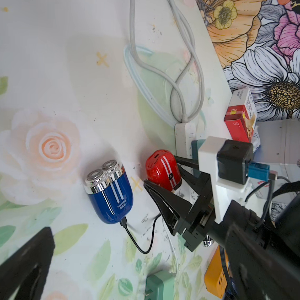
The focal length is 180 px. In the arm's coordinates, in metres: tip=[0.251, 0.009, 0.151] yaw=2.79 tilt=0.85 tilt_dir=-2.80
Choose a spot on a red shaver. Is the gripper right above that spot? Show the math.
Red shaver: pixel (162, 168)
Spot straight below the gripper: (58, 186)
Offset right in the image ≈ 0.137 m
Offset up in the image ≈ 0.012 m
Image right, in the arm's axes = (cos(yaw), sin(yaw)) = (cos(2.79), sin(2.79)) = (-0.939, 0.344)
Image up, in the arm's axes = (-sin(yaw), cos(yaw)) = (-0.344, -0.939)
Move = offset right * image right + offset up * image up = 0.137 * (-0.939, 0.344) + 0.012 * (-0.344, -0.939) = (-0.133, 0.036) m
New position = tip + move = (0.251, 0.009) + (-0.133, 0.036) = (0.118, 0.045) m
Length of the move = sqrt((-0.133)^2 + 0.036^2) = 0.138 m
Lined up (within 0.02 m)? 0.138 >= 0.02, so no
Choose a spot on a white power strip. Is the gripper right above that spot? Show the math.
White power strip: pixel (184, 137)
Spot straight below the gripper: (58, 186)
Offset right in the image ≈ 0.227 m
Offset up in the image ≈ 0.057 m
Image right, in the arm's axes = (cos(yaw), sin(yaw)) = (cos(2.79), sin(2.79)) = (-0.939, 0.344)
Image up, in the arm's axes = (-sin(yaw), cos(yaw)) = (-0.344, -0.939)
Move = offset right * image right + offset up * image up = 0.227 * (-0.939, 0.344) + 0.057 * (-0.344, -0.939) = (-0.233, 0.025) m
New position = tip + move = (0.251, 0.009) + (-0.233, 0.025) = (0.018, 0.034) m
Length of the move = sqrt((-0.233)^2 + 0.025^2) = 0.234 m
Lined up (within 0.02 m)? 0.234 >= 0.02, so no
